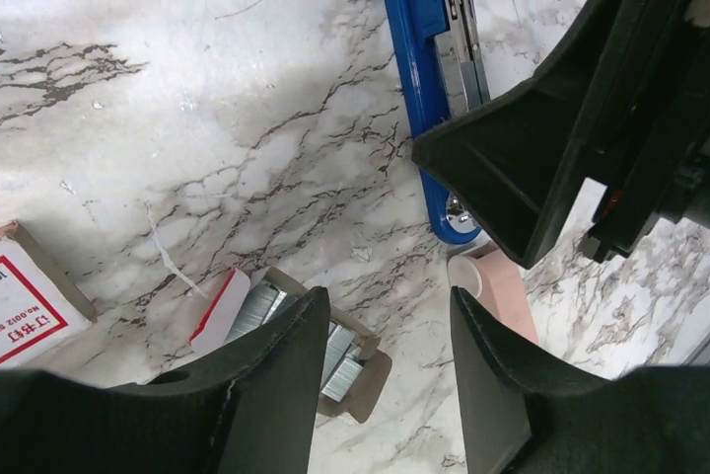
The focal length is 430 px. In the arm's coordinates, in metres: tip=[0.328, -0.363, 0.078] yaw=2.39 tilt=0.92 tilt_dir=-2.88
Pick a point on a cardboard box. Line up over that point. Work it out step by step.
Cardboard box: at (40, 313)
Spot straight below the gripper: (316, 269)
Error right in the picture: about -0.098 m
Error up in the picture: about -0.001 m
Picture right, in the arm's axes = (cos(yaw), sin(yaw)) = (cos(2.39), sin(2.39)) = (-0.731, 0.683)
Picture up, in the arm's axes = (-sin(yaw), cos(yaw)) = (-0.683, -0.731)
Move = error right * picture right + error up * picture up = -0.098 * (-0.731, 0.683) + (-0.001) * (-0.683, -0.731) = (0.072, -0.066) m
Goal = tip + move = (0.328, -0.363) + (0.072, -0.066) = (0.400, -0.429) m
Distance to move = sqrt(0.072^2 + (-0.066)^2) = 0.098 m
Lined up before the move (within 0.02 m)? 0.098 >= 0.02, so no
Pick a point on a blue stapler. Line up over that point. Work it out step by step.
Blue stapler: at (432, 24)
Spot straight below the gripper: (316, 269)
Error right in the picture: about 0.049 m
Error up in the picture: about 0.112 m
Picture right, in the arm's axes = (cos(yaw), sin(yaw)) = (cos(2.39), sin(2.39)) = (-0.731, 0.683)
Picture up, in the arm's axes = (-sin(yaw), cos(yaw)) = (-0.683, -0.731)
Move = error right * picture right + error up * picture up = 0.049 * (-0.731, 0.683) + 0.112 * (-0.683, -0.731) = (-0.112, -0.048) m
Goal = tip + move = (0.328, -0.363) + (-0.112, -0.048) = (0.216, -0.411) m
Distance to move = sqrt((-0.112)^2 + (-0.048)^2) = 0.122 m
Lined up before the move (within 0.02 m)? 0.122 >= 0.02, so no
